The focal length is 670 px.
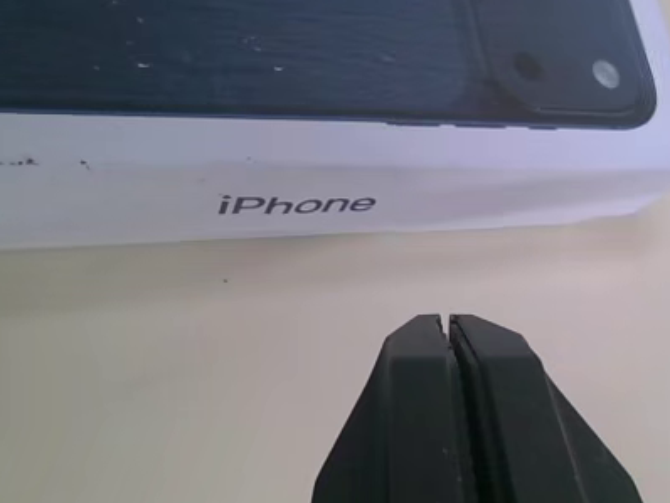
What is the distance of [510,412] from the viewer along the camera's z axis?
0.067 metres

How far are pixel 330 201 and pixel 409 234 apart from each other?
2.9 cm

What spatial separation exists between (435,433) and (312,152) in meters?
0.066

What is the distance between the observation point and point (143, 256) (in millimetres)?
135

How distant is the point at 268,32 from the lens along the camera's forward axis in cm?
12.1

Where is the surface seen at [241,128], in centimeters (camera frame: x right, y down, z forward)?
(-1.6, -2.1, 11.6)

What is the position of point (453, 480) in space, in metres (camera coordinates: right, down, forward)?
(0.011, 0.022, 0.061)

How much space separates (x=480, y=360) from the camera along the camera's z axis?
0.244 ft

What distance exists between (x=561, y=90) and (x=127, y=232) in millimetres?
93

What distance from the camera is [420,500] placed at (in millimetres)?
58

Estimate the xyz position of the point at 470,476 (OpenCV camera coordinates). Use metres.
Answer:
(0.014, 0.023, 0.064)

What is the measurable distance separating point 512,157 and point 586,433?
0.077m

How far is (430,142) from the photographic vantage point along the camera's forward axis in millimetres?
126

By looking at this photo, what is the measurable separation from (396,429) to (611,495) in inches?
0.87

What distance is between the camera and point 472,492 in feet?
0.205

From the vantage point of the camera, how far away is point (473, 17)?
13.5 centimetres

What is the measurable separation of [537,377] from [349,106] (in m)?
0.067

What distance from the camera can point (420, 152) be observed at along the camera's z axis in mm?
125
